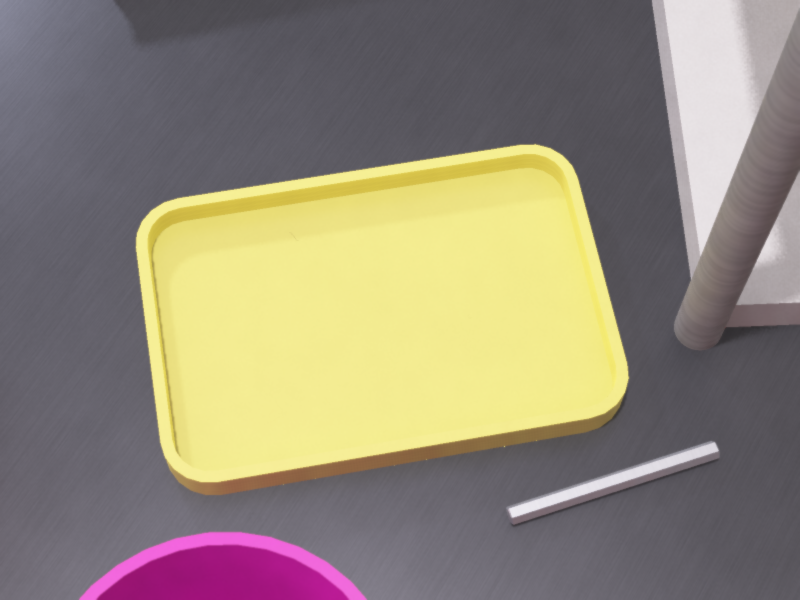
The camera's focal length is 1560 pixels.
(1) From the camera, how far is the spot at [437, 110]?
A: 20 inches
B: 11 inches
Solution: A: 20 inches
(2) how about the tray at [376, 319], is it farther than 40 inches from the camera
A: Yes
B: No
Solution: B: No
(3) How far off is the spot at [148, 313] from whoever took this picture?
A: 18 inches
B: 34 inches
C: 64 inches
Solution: A: 18 inches
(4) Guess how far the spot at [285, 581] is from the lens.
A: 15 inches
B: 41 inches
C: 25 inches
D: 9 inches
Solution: A: 15 inches
